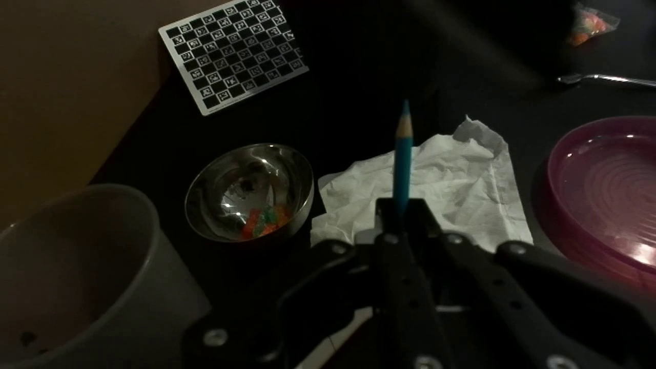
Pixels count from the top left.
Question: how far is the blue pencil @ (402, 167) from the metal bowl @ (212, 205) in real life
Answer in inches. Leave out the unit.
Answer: 9.5

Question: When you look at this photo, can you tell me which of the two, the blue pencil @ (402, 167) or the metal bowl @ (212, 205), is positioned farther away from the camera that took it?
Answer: metal bowl

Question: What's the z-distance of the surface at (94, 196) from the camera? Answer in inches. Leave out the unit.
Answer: 8.3

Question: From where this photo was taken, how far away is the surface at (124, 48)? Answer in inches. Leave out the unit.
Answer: 21.3

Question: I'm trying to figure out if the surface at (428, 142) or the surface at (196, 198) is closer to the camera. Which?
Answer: surface at (196, 198)

